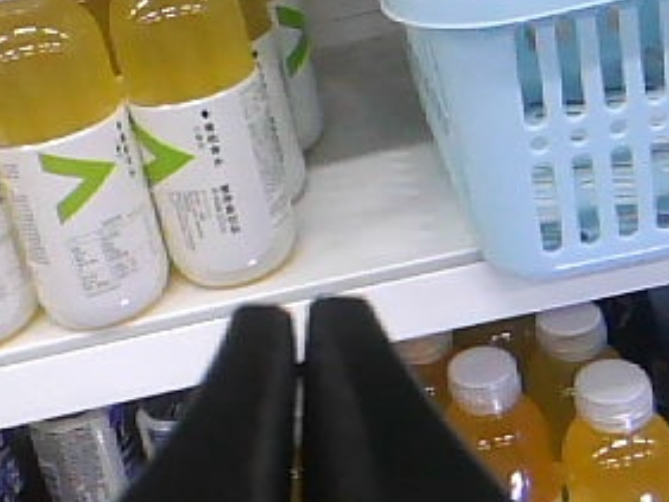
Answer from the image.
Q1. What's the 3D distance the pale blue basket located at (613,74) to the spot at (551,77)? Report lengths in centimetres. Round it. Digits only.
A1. 3

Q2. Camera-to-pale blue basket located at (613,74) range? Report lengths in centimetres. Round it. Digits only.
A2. 48

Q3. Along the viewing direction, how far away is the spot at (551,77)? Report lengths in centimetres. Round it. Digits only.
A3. 47

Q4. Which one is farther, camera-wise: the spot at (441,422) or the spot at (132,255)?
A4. spot at (132,255)

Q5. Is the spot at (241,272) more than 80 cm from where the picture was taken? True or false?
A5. false

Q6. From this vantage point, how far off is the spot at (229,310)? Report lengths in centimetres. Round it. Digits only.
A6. 58

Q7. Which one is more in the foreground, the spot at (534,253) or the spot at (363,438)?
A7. spot at (363,438)

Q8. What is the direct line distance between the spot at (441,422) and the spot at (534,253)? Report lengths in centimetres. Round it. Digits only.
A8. 43

